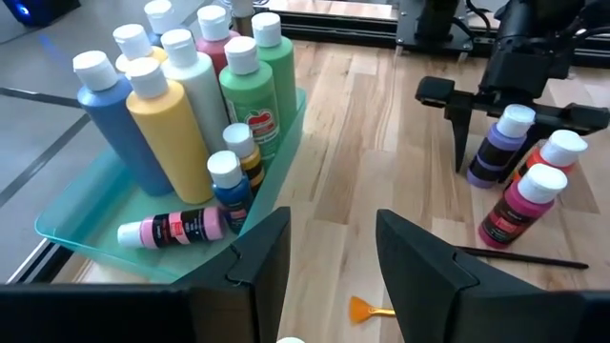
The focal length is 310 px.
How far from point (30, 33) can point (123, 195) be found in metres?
3.187

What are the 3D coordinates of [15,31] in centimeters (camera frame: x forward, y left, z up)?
(252.8, 240.1, 117.4)

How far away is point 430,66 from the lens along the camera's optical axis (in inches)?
20.42

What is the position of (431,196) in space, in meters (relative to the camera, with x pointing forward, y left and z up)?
(0.352, -0.142, -0.026)

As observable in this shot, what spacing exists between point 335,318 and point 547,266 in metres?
0.213

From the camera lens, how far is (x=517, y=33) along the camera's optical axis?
0.311 m

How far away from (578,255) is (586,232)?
3.3 centimetres

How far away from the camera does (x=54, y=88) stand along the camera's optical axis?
79.26 inches

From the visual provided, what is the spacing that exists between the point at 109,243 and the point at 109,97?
157 mm

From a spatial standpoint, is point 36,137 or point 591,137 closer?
point 591,137

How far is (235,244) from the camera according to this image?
0.077m

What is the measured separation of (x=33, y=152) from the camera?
1.632 metres

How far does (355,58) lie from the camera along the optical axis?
54.0 cm

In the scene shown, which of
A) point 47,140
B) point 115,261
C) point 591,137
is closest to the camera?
point 115,261

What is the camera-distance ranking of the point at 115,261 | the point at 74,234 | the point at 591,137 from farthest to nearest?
the point at 591,137
the point at 74,234
the point at 115,261

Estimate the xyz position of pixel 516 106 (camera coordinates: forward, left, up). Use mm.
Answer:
(302, -207, 67)

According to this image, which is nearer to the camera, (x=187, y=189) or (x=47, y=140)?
(x=187, y=189)

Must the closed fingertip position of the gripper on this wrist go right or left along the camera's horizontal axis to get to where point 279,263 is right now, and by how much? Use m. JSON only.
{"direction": "left", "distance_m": 0.017}

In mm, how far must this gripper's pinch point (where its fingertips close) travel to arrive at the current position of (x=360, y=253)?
215

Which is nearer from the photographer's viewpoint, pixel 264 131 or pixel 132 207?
pixel 264 131

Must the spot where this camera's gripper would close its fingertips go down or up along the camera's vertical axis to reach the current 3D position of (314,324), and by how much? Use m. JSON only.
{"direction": "down", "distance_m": 0.113}

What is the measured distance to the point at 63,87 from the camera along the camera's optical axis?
2019mm

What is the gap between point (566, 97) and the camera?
0.455 m

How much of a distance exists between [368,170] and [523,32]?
0.211 meters

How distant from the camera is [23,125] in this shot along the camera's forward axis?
1.779 metres

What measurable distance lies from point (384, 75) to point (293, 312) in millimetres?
391

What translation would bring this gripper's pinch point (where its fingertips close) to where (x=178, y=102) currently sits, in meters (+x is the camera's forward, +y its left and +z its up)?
(0.150, 0.118, 0.080)
